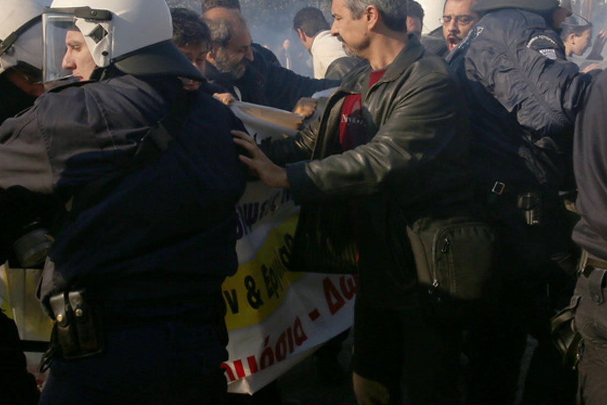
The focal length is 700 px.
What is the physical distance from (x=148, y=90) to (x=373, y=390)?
1.59 meters

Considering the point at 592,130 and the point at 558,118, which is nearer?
the point at 592,130

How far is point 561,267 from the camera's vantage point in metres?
2.98

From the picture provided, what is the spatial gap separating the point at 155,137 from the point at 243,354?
4.99 feet

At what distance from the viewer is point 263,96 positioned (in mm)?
4678

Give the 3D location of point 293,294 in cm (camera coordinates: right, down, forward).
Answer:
(-5, 46, 356)

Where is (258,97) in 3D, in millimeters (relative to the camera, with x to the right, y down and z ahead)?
(-294, -684, 4594)

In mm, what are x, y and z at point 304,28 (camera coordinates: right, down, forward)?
(16, -1770, 7116)

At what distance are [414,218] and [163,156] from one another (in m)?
0.99

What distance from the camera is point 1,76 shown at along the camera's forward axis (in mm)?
2835

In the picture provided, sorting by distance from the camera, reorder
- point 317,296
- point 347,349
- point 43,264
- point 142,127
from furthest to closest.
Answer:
point 347,349 → point 317,296 → point 43,264 → point 142,127

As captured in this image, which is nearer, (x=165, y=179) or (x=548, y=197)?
(x=165, y=179)

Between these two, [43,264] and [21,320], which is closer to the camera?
[43,264]

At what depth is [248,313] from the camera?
332cm

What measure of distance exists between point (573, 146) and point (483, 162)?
1.93 feet

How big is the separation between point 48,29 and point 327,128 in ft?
3.50

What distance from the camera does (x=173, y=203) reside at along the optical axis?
2.11 metres

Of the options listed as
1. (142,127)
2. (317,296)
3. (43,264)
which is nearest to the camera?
(142,127)

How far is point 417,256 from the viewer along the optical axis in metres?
2.61

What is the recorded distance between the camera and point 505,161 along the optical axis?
2.97 metres

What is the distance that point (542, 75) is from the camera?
274 cm

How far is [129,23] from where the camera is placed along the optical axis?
220 centimetres

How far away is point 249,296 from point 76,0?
5.23 feet
